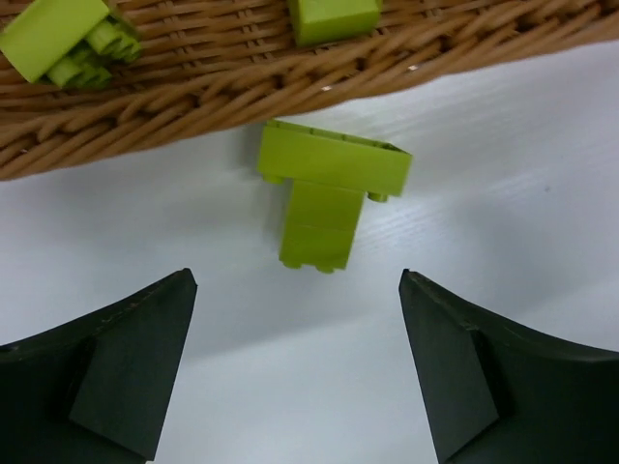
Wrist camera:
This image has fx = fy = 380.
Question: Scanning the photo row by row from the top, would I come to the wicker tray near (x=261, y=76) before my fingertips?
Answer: Yes.

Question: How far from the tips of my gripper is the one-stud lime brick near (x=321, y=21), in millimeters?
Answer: That's about 96 millimeters.

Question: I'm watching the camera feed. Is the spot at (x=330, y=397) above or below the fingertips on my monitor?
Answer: In the 2D image, the spot at (x=330, y=397) is below the fingertips.

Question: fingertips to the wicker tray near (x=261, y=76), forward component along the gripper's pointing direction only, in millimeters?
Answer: Close to 29 millimeters.

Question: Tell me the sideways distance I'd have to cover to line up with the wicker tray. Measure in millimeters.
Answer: Best guess: 9 millimeters left.

